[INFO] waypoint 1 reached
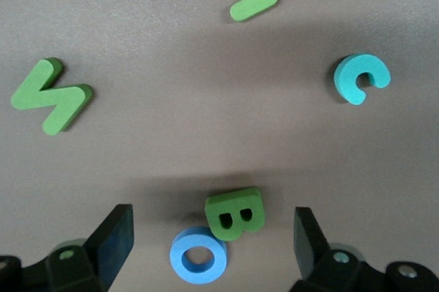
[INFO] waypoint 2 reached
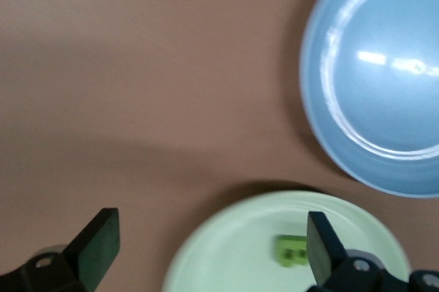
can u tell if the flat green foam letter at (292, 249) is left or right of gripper From what I can see, right.
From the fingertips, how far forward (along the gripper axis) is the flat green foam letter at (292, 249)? About 8.5 cm along the axis.
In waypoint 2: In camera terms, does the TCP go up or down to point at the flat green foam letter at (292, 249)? Move the hand down.
